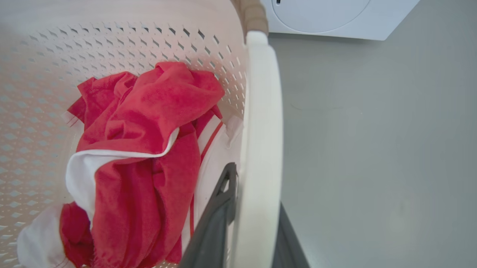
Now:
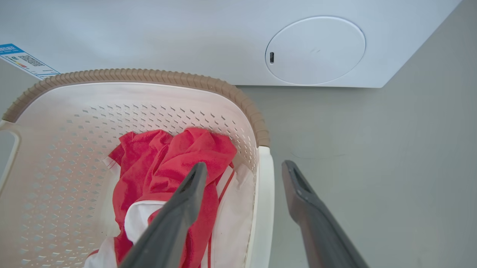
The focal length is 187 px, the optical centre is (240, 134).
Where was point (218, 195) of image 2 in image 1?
[200, 150]
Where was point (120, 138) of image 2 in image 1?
[79, 87]
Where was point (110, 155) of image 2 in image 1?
[69, 110]
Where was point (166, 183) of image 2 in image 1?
[121, 127]
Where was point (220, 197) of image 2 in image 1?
[203, 154]
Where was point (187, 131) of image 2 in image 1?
[158, 67]
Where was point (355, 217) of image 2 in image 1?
[373, 180]
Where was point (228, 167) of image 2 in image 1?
[214, 117]
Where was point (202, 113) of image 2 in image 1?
[174, 32]
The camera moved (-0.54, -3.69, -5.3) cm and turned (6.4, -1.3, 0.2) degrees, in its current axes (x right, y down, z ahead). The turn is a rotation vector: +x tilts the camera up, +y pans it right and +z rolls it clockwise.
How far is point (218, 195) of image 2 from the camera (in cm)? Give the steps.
Match in image 1: (200, 150)
Lens distortion: small
Without the rotation = (200, 150) rotated by (-6.4, 1.3, -0.2) degrees = (204, 171)
Shift in y = 171 - 195 = -24 px
Pixels from centre = 171 - 134 = 37 px
Depth = (focal length * move down - pixels from centre * move ahead) / shift = (187 * (-3.69) - 37 * (-5.3)) / (-24) = (-690.03 - (-196.1)) / (-24) = -493.93 / (-24) = 20.6 cm
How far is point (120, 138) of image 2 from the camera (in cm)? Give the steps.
Match in image 1: (79, 87)
Lens distortion: too large to triangulate
Depth by eye: about 27.2 cm
